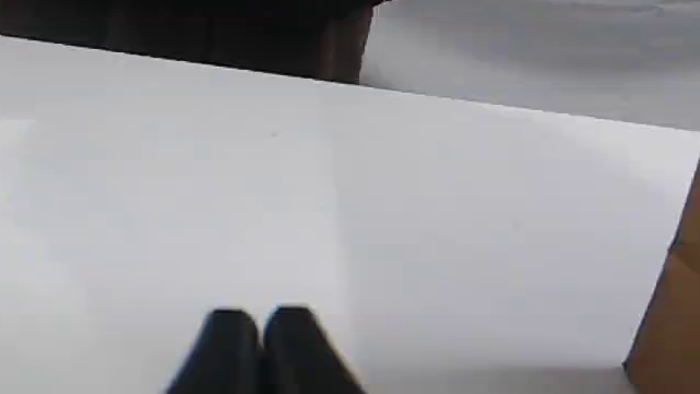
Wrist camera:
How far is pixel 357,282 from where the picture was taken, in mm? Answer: I'd estimate 515 mm.
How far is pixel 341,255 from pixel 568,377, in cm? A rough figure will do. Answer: The distance is about 13 cm.
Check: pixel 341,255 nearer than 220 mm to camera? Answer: no
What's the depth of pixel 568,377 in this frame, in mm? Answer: Pixel 568,377 sits about 480 mm away.
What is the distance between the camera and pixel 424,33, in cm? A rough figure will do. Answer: Looks like 111 cm.
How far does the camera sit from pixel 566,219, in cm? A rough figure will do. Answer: Close to 62 cm.
